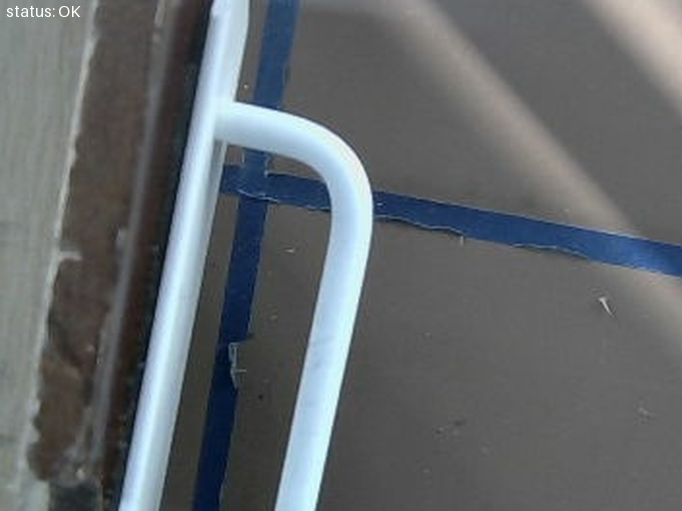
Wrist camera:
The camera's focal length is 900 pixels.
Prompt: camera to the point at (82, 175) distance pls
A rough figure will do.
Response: 130 millimeters.

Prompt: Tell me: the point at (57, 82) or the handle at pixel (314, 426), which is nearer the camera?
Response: The handle at pixel (314, 426).

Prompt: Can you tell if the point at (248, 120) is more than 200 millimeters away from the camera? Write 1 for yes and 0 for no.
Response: 0

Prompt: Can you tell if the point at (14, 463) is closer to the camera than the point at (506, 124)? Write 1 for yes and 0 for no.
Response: 1

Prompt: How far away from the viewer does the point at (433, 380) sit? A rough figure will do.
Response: 302 millimeters.

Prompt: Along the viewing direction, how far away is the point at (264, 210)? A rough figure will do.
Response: 306 millimeters.

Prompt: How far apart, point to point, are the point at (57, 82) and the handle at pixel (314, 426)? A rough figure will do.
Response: 93 millimeters.

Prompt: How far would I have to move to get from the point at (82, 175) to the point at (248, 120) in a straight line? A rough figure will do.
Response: 35 millimeters.

